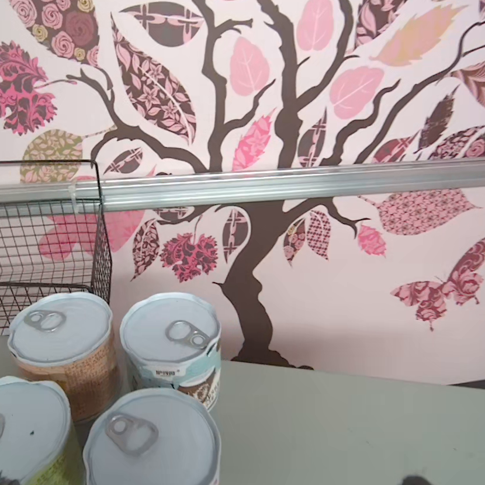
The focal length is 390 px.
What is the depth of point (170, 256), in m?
0.570
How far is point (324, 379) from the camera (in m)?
0.329
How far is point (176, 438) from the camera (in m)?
0.219
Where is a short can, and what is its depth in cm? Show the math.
Pixel: (169, 329)
Edges: (124, 350), (220, 350)
Apparent size = 220 − 124 = 96 px
True size ≈ 6.6 cm
Distance = focal length × true size / apparent size = 390 × 6.6 / 96 = 26.8 cm
